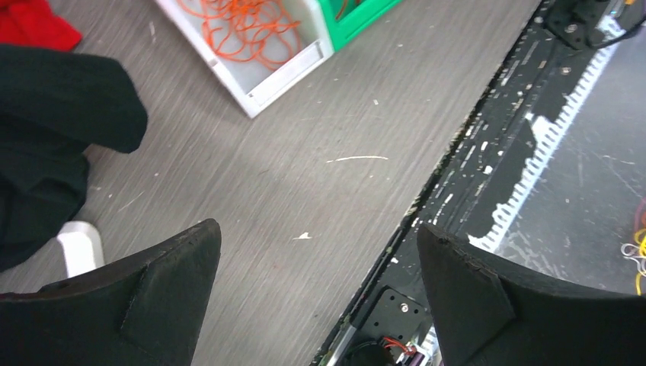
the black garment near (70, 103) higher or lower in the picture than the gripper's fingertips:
higher
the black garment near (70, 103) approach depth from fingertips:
3 inches
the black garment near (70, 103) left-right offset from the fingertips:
left 6 inches
